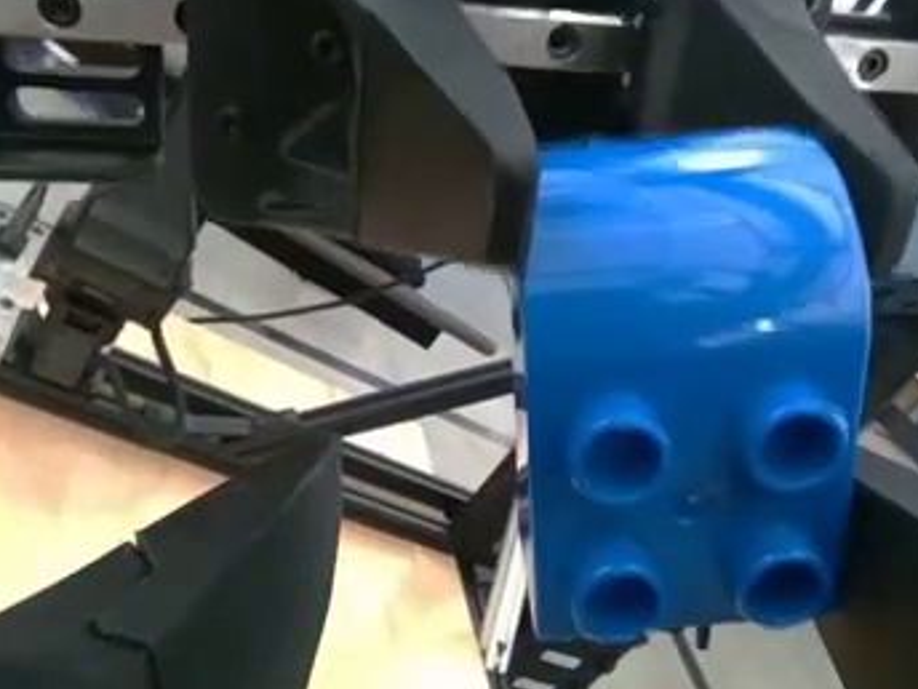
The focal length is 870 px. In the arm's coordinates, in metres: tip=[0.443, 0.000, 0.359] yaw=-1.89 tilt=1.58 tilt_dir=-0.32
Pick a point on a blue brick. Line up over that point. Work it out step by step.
Blue brick: at (692, 300)
Where the gripper would land: (551, 456)
Error right in the image ≈ -0.008 m (measured in the arm's xy plane; from this camera angle, the point appears right of the landing spot)
Error up in the image ≈ -0.021 m (measured in the arm's xy plane; from this camera angle, the point appears above the landing spot)
Image right, in the arm's axes = (cos(yaw), sin(yaw)) = (cos(-1.89), sin(-1.89)) = (-0.314, -0.949)
Image up, in the arm's axes = (-sin(yaw), cos(yaw)) = (0.949, -0.314)
Move = error right · image right + error up · image up = -0.008 · (-0.314, -0.949) + (-0.021) · (0.949, -0.314) = (-0.017, 0.014) m
Goal = tip + move = (0.443, 0.000) + (-0.017, 0.014) = (0.426, 0.014) m
Distance to move = √((-0.017)² + 0.014²) = 0.022 m
Lined up already (within 0.02 m)? 0.022 ≥ 0.02, so no
